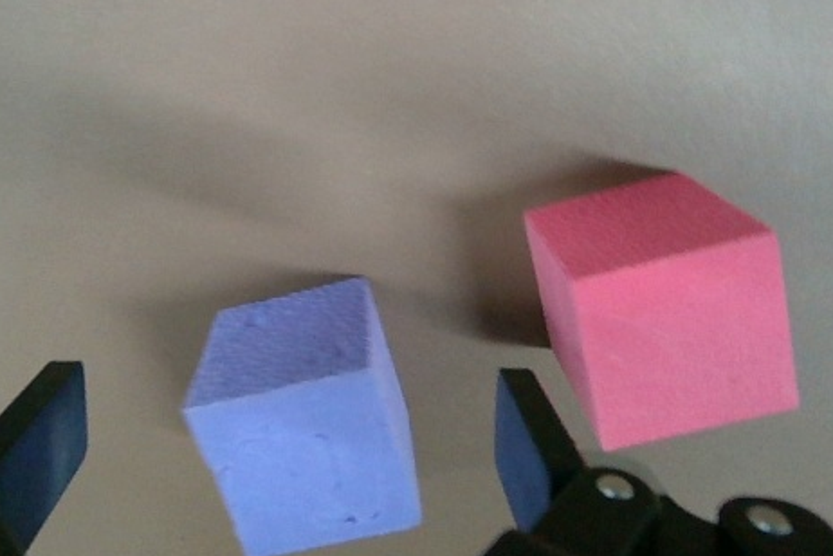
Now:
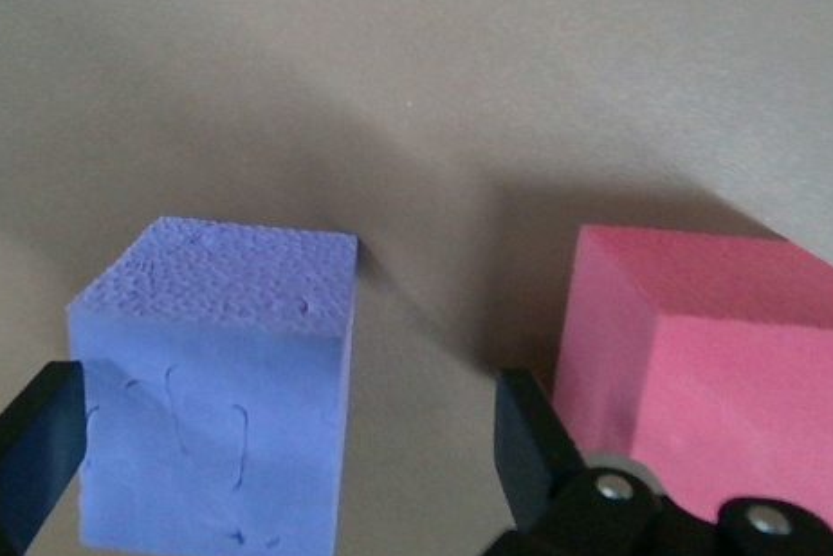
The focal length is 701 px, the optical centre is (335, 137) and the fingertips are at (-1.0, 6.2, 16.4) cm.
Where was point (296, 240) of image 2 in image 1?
[322, 297]
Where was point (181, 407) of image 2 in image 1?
[281, 447]
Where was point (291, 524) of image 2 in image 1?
[383, 498]
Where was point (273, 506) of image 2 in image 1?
[366, 490]
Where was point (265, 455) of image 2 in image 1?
[348, 460]
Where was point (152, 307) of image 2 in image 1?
[239, 390]
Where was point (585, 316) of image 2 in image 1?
[544, 281]
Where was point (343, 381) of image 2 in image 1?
[383, 392]
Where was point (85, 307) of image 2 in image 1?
[194, 405]
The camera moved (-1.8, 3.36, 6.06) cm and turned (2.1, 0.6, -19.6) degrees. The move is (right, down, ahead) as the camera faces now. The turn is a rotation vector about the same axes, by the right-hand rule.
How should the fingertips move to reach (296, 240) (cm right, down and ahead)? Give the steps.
In image 1: (322, 297)
Lens distortion: small
With the camera's turn undone = (322, 297) rotated by (-2.1, -0.6, 19.6) degrees = (257, 309)
Parallax in y = 309 - 240 = 69 px
Pixels from centre = 309 - 137 = 172 px
Depth = (focal length * move down - pixels from centre * move ahead) / parallax = (701 * 3.36 - 172 * 6.06) / 69 = (2355.36 - 1042.32) / 69 = 1313.04 / 69 = 19.0 cm
Right of the camera = (x - centre x) * depth / focal length = (296 - 335) * 19.0 / 701 = -1.1 cm
Down from the camera = (y - centre y) * depth / focal length = (240 - 137) * 19.0 / 701 = 2.8 cm
Offset = (right, down, depth) - fingertips = (-1.1, 2.8, 19.0) - (-1.0, 6.2, 16.4) = (-0.1, -3.4, 2.6) cm
Between the fingers? no
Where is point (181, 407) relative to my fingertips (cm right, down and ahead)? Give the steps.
In image 1: (281, 447)
Lens distortion: small
With the camera's turn undone = (281, 447) rotated by (-2.1, -0.6, 19.6) degrees = (166, 440)
Parallax in y = 440 - 407 = 33 px
Pixels from centre = 440 - 137 = 303 px
Depth = (focal length * move down - pixels from centre * move ahead) / parallax = (701 * 3.36 - 303 * 6.06) / 33 = (2355.36 - 1836.18) / 33 = 519.18 / 33 = 15.7 cm
Right of the camera = (x - centre x) * depth / focal length = (181 - 335) * 15.7 / 701 = -3.4 cm
Down from the camera = (y - centre y) * depth / focal length = (407 - 137) * 15.7 / 701 = 6.0 cm
Offset = (right, down, depth) - fingertips = (-3.4, 6.0, 15.7) - (-1.0, 6.2, 16.4) = (-2.4, -0.2, -0.7) cm
Between the fingers? maybe
